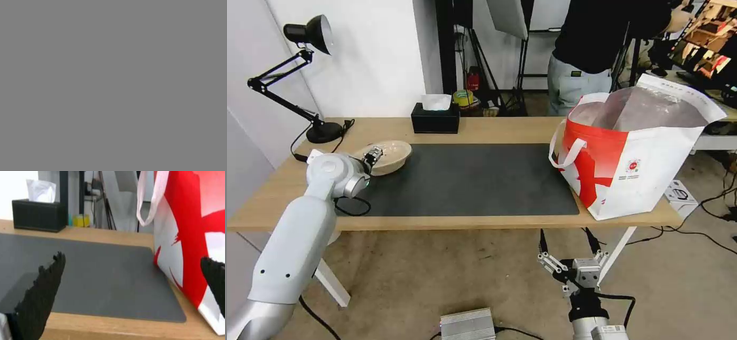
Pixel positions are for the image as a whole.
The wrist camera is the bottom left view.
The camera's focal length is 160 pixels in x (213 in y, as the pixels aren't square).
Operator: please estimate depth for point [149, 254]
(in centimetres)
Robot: Relative to the camera, point [149, 254] sits at a depth of 59.8 centimetres.
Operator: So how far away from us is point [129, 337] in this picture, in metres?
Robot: The z-distance from the camera to point [129, 337] is 0.268 metres.
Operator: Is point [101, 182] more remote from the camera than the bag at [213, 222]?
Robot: yep
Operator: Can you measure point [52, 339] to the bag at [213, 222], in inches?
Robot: The real-world distance between point [52, 339] and the bag at [213, 222] is approximately 12.0 inches.
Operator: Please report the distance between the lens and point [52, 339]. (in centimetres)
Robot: From where the picture was taken, point [52, 339] is about 27.6 centimetres away.
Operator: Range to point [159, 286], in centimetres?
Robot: In camera coordinates, point [159, 286] has a depth of 40.0 centimetres.
